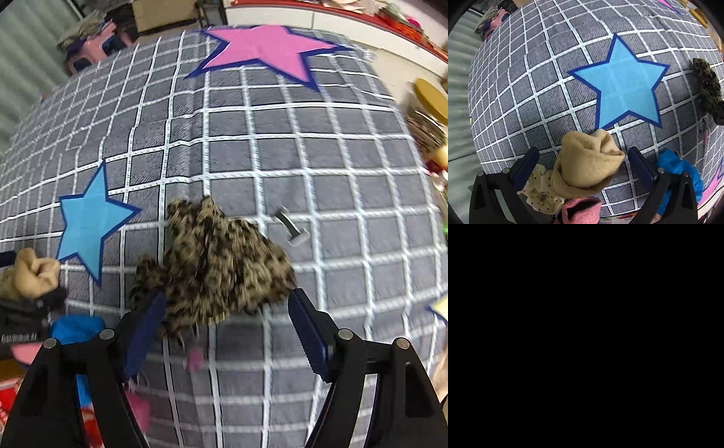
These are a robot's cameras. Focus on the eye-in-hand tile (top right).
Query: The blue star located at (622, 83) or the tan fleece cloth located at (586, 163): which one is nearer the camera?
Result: tan fleece cloth
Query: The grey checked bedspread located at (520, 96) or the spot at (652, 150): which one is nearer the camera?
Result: spot at (652, 150)
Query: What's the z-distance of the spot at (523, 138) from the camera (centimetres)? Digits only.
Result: 14.4
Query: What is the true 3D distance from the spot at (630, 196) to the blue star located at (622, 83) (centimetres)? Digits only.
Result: 16.7
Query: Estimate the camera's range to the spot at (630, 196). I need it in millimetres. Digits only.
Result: 118
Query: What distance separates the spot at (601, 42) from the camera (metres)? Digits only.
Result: 0.116
